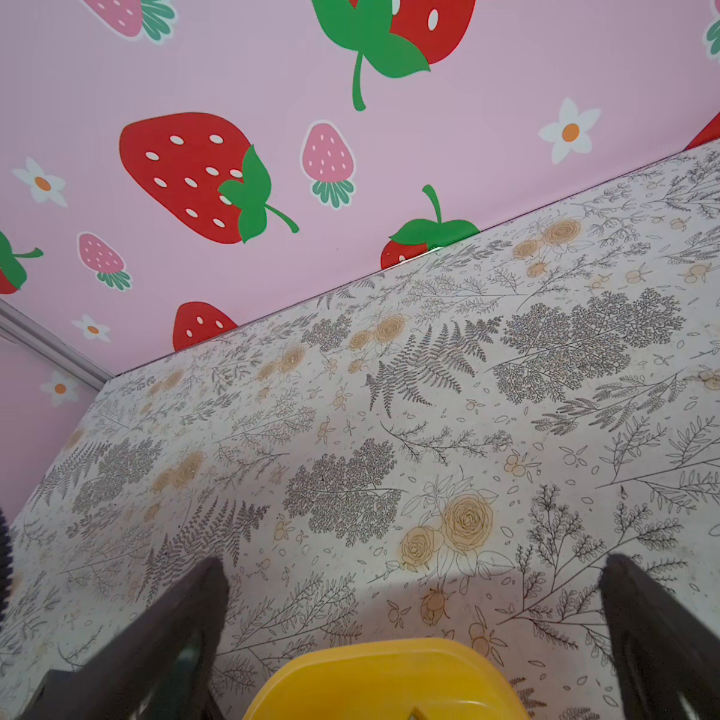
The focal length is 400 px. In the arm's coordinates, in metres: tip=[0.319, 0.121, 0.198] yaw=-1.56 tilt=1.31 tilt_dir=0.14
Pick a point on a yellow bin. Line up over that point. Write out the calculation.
Yellow bin: at (428, 678)
Going straight down, the gripper lands at: (571, 703)
Error right in the image ~ -0.069 m
Error up in the image ~ 0.011 m
Image right, in the arm's axes = (cos(yaw), sin(yaw)) = (cos(-1.56), sin(-1.56)) = (0.011, -1.000)
Image up, in the arm's axes = (-sin(yaw), cos(yaw)) = (1.000, 0.011)
Move = error right * image right + error up * image up = -0.069 * (0.011, -1.000) + 0.011 * (1.000, 0.011) = (0.010, 0.069) m
Target = tip + move = (0.319, 0.121) + (0.010, 0.069) = (0.329, 0.190) m
Distance to move = sqrt(0.010**2 + 0.069**2) = 0.070 m
Lined up before the move (within 0.02 m)? 0.070 >= 0.02, so no
